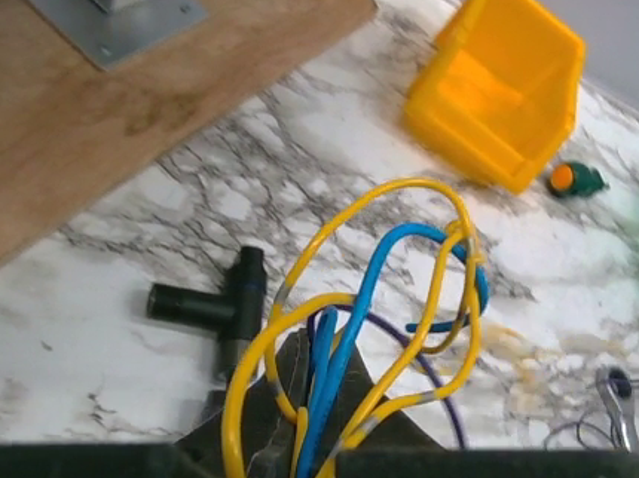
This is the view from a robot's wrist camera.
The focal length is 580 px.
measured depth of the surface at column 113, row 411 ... 0.285 m
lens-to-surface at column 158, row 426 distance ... 0.291 m
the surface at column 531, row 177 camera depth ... 0.467 m
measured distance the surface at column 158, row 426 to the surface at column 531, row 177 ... 0.340 m
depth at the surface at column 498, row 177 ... 0.470 m
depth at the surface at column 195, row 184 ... 0.370 m
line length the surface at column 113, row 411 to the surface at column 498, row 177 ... 0.336 m
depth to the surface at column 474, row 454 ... 0.032 m
